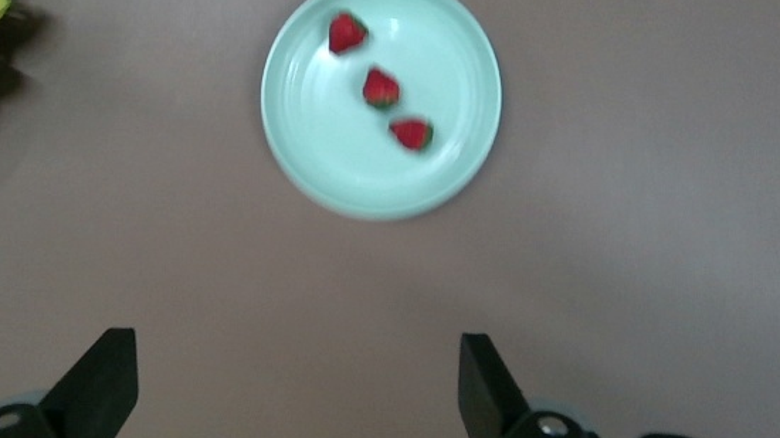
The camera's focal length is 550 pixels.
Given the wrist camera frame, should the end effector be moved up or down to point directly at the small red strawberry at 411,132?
Up
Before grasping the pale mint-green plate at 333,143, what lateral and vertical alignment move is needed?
1.0 cm right, 4.5 cm up
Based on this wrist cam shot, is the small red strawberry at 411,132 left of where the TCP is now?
No
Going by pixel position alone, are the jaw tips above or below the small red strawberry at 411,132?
Below
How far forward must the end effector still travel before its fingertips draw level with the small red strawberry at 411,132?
29.3 cm
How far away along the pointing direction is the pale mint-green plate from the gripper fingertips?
32.3 cm
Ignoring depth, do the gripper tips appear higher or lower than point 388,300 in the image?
Lower
